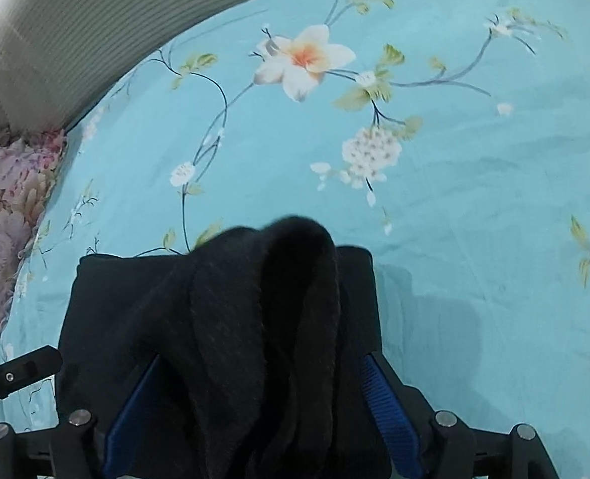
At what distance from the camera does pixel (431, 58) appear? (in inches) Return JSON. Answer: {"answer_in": 8.4}
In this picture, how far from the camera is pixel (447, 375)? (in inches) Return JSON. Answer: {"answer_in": 5.1}
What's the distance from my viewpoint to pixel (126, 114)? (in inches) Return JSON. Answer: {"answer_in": 14.7}
